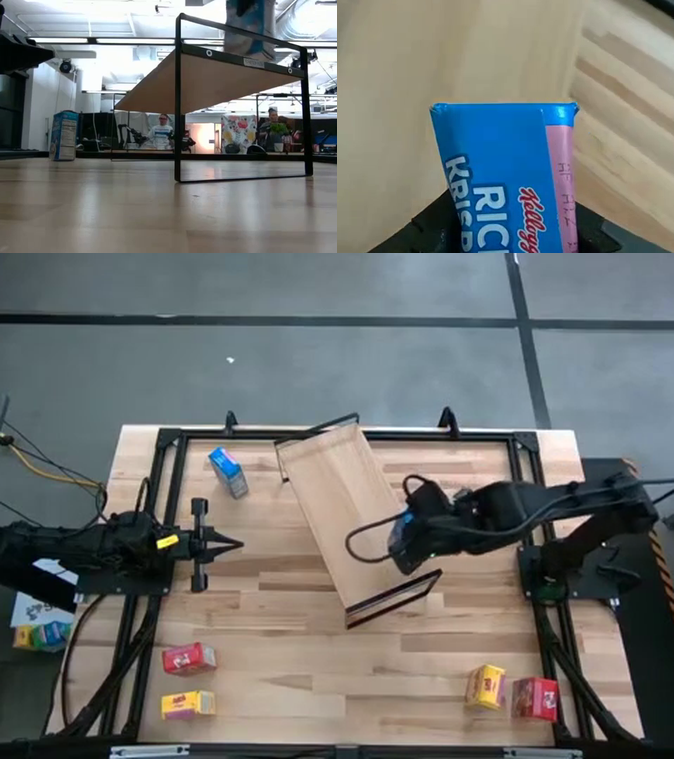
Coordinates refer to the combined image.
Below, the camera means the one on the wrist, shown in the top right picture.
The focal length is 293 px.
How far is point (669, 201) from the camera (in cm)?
35.4
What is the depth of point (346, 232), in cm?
21.7
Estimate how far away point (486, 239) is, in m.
0.068
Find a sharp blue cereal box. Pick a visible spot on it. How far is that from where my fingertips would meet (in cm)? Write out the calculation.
Where the fingertips would meet: pixel (504, 194), depth ≈ 10.9 cm
Sharp blue cereal box: pixel (506, 199), depth ≈ 7.0 cm
Ahead = object depth - fingertip depth = 7.0 - 10.9 = -3.9 cm
Right of the fingertips ≈ -0.3 cm
Down from the fingertips ≈ -0.5 cm
Distance = √(ahead² + right² + down²) = √((-3.9)² + (-0.3)² + (-0.5)²) = 3.9 cm
